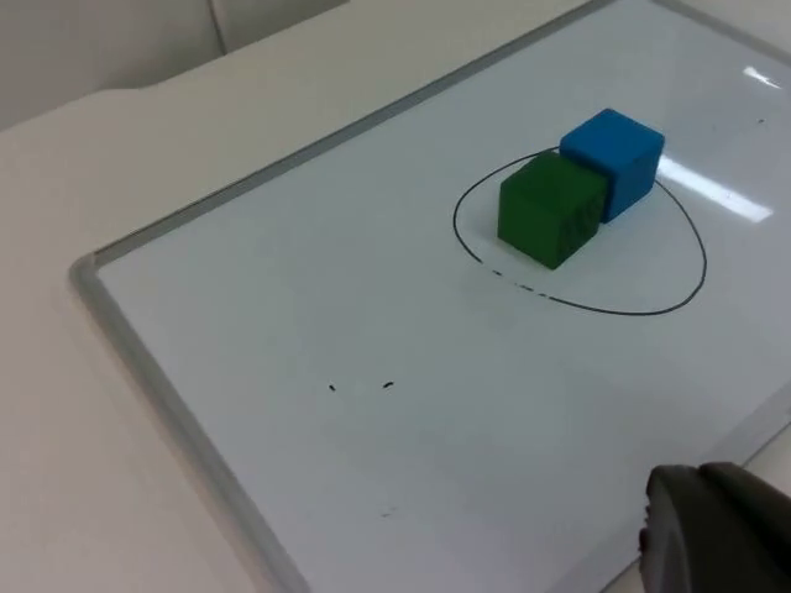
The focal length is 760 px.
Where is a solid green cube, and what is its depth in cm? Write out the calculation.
Position in the image: (553, 198)
Opposite edges: (526, 253), (572, 162)
Apparent span = √((572 − 526)² + (253 − 162)²) = 102 px
True span ≈ 6.6 cm
Distance from the camera = focal length × true span / apparent span = 760 × 6.6 / 102 = 49.2 cm
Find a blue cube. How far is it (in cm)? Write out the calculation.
Position in the image: (613, 145)
Opposite edges: (593, 118), (644, 196)
Apparent span = √((644 − 593)² + (196 − 118)²) = 93 px
True span ≈ 6.5 cm
Distance from the camera = focal length × true span / apparent span = 760 × 6.5 / 93 = 53.1 cm
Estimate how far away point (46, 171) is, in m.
0.623
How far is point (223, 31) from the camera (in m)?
0.745
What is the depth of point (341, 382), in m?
0.462
